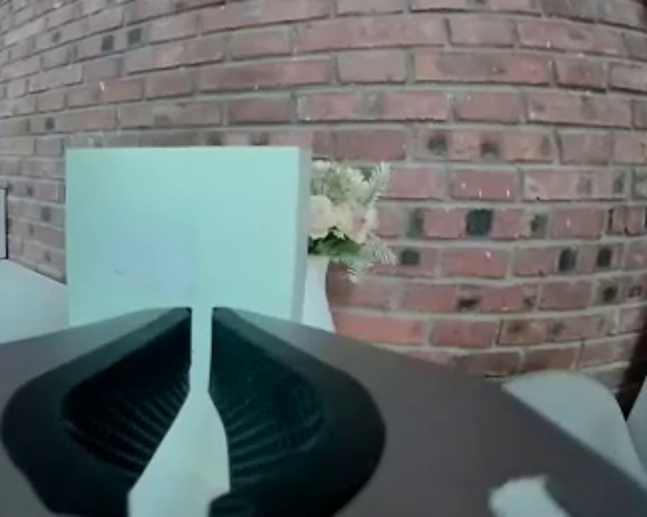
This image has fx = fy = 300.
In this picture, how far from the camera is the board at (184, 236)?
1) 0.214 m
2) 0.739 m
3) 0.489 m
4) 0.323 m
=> 1
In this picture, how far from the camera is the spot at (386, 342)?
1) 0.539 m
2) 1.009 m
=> 1
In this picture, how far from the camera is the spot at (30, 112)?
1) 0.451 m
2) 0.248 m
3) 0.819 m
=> 1
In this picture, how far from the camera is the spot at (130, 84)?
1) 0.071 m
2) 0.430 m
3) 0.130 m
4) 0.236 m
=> 2
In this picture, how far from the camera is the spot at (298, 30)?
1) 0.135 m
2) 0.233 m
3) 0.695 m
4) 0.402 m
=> 4
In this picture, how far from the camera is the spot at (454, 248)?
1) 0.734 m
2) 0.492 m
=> 2
